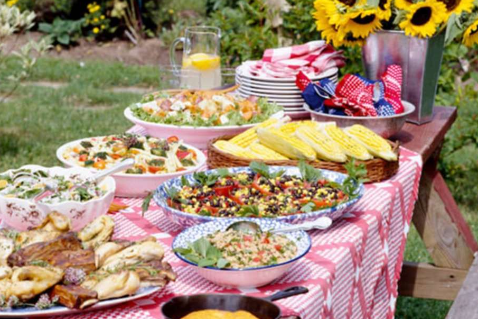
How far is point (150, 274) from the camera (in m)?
2.09
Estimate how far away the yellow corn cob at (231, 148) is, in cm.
294.1
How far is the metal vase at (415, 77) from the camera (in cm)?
353.1
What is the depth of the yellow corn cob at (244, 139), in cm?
305.9
